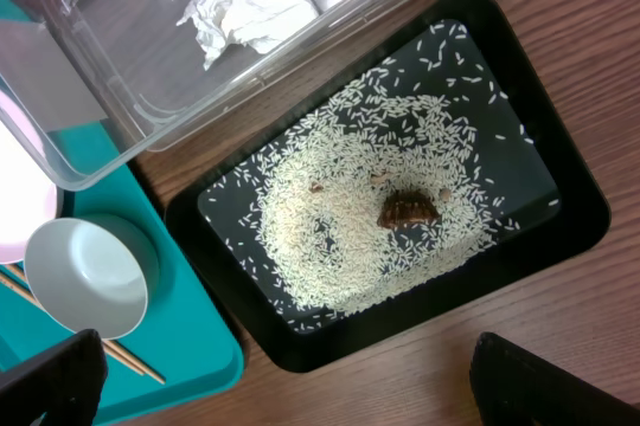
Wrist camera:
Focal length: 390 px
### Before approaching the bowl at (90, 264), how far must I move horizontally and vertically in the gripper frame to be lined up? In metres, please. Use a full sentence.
To line the gripper up with the bowl at (90, 264) in its own frame, it should move 0.196 m left and 0.135 m down.

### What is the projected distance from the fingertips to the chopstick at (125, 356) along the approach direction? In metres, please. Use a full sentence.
The approach-axis offset between the TCP and the chopstick at (125, 356) is 0.236 m.

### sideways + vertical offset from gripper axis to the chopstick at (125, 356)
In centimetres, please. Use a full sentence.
Aligning the claw with the chopstick at (125, 356) in the gripper's own frame takes 17.5 cm left and 24.2 cm down.

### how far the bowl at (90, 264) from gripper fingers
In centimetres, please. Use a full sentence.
The distance separating the bowl at (90, 264) from the fingertips is 34.6 cm.

